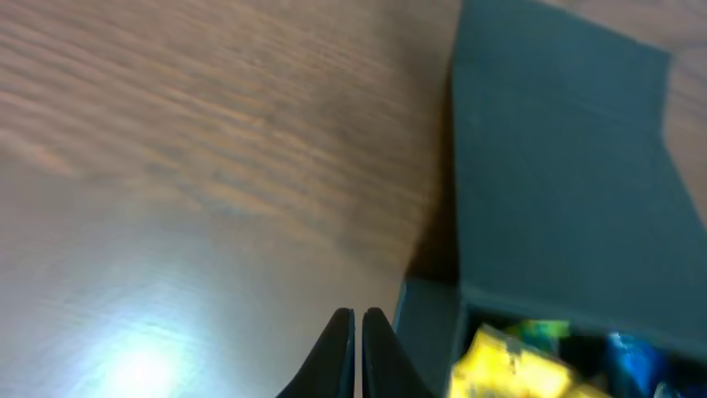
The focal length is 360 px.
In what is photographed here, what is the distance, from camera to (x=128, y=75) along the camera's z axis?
0.224m

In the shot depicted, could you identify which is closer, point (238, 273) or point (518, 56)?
point (238, 273)

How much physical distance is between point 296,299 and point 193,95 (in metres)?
0.148

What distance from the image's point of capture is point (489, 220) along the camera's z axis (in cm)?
19.6

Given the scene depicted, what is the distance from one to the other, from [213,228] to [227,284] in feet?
0.120

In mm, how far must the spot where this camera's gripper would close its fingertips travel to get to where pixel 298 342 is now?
153

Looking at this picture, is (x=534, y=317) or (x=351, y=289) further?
(x=351, y=289)

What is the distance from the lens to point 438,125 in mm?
265

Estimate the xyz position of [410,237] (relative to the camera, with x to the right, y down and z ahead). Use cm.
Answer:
(3.8, 2.6, 25.4)

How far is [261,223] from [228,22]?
137mm

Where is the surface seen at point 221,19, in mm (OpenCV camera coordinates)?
(-91, -121, 239)

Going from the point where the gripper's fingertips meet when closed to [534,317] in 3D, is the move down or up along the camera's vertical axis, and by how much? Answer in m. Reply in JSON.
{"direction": "down", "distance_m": 0.025}

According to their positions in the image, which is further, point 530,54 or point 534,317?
point 530,54

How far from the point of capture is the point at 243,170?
0.766ft

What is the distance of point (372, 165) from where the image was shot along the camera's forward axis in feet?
0.827

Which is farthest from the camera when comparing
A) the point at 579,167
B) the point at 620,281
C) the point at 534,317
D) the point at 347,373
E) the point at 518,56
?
the point at 518,56

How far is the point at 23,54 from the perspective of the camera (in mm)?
213

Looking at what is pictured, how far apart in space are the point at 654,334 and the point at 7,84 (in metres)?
0.393

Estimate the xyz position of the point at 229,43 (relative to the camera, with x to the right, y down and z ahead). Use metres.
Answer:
(-0.085, -0.104, 0.239)

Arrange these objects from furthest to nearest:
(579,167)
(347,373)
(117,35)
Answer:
(579,167)
(117,35)
(347,373)

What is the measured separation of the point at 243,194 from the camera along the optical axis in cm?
23.2

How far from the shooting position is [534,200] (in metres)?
0.217

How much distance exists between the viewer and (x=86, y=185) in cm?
21.4

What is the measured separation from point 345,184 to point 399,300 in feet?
0.290

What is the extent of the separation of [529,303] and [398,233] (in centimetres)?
9.8

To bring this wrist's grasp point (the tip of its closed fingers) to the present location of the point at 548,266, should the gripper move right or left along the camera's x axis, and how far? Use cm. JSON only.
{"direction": "right", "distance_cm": 10.5}

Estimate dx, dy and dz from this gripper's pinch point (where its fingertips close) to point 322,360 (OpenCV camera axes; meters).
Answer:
(-0.005, -0.005, -0.031)
